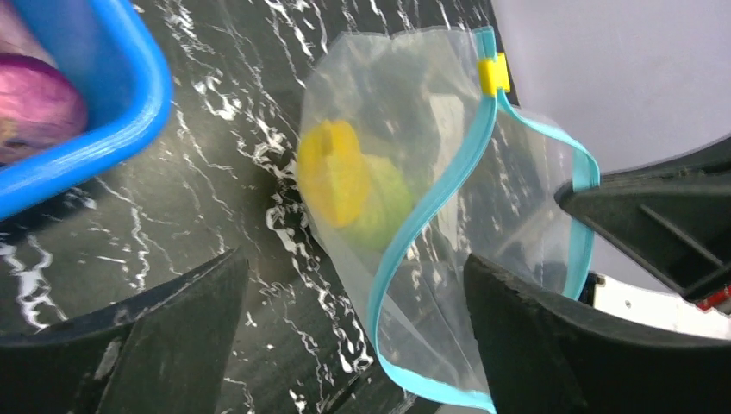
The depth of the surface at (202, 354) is 10.4 centimetres.
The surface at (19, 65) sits 19.8 centimetres from the camera.
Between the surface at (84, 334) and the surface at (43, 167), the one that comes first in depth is the surface at (84, 334).
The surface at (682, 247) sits 19.5 centimetres from the camera.
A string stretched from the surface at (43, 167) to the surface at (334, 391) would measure 34.3 centimetres.
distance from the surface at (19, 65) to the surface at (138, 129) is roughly 8.1 centimetres
